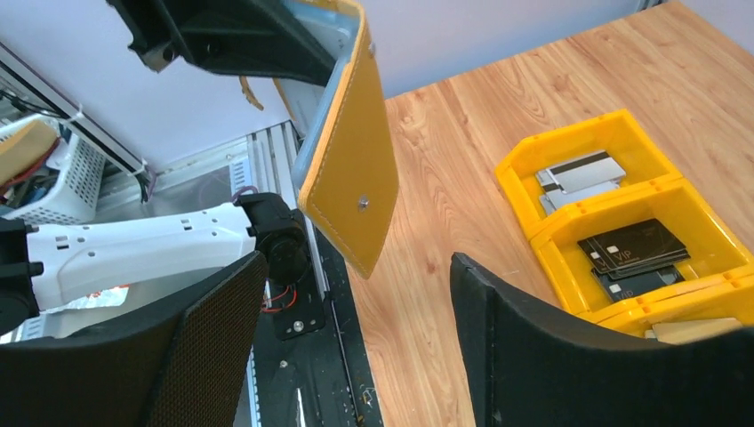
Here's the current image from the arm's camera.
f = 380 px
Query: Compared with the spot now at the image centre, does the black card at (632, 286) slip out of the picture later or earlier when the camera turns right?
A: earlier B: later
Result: B
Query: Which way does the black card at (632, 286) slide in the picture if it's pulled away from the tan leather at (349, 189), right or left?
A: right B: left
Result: A
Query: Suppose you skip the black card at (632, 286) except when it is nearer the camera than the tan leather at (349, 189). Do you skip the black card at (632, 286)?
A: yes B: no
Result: A
